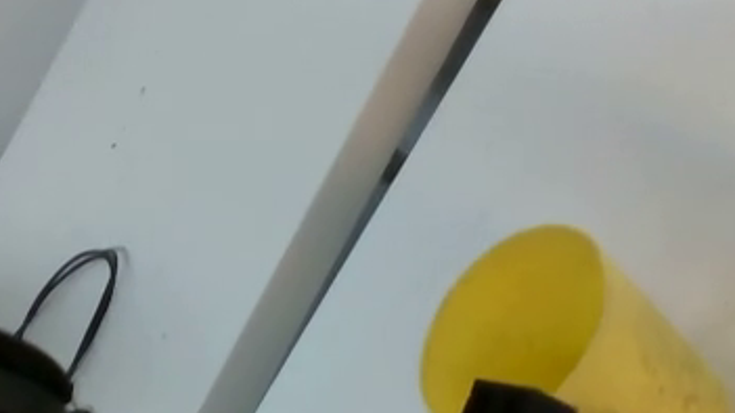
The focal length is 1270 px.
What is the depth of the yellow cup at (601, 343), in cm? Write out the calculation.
Actual span ≈ 9.1 cm
Opposite edges: (436, 314), (702, 361)
Span in the image = √((702 - 436)² + (361 - 314)²) = 270 px
Distance from the camera = focal length × actual span / span in the image = 1270 × 9.1 / 270 = 42.8 cm
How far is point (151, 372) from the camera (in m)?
0.786
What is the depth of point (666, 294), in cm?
49.6
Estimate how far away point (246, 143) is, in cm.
82.4
